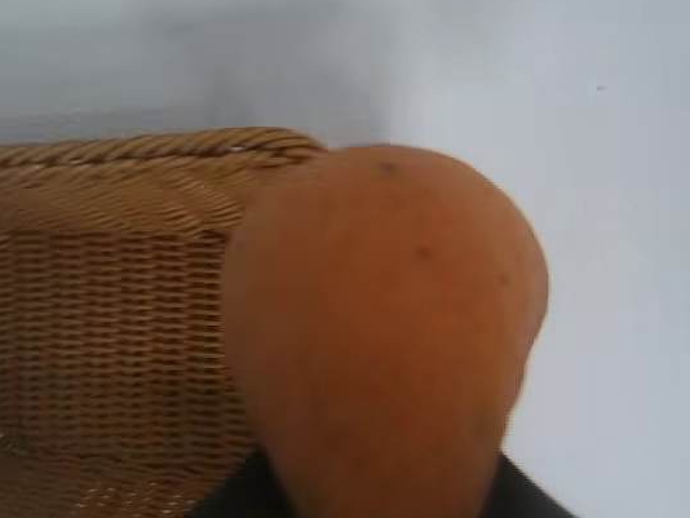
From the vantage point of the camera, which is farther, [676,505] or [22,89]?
[22,89]

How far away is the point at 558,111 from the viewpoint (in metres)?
0.296

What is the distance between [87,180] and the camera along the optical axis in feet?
0.942

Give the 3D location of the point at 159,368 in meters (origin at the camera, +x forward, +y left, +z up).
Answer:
(0.352, 0.096, -0.057)

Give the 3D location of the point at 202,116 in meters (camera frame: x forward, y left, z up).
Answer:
(0.350, 0.075, 0.075)

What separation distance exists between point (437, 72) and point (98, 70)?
0.622 ft

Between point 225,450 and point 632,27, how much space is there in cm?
27.6

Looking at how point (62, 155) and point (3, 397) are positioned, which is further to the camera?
point (3, 397)

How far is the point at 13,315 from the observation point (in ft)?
1.251

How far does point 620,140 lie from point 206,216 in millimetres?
195

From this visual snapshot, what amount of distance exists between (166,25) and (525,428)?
27.5 cm

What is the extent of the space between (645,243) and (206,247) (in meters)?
0.211

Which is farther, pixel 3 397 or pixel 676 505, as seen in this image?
pixel 3 397

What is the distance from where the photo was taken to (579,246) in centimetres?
29.1

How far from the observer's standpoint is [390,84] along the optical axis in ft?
1.049

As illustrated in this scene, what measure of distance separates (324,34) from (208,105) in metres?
0.072

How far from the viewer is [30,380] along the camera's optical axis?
0.376m

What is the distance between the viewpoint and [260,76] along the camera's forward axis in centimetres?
34.1

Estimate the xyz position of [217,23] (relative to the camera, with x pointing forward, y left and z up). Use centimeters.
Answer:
(35.0, 6.7, 12.4)

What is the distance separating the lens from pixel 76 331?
368 millimetres

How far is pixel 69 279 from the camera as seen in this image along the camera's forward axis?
372 mm
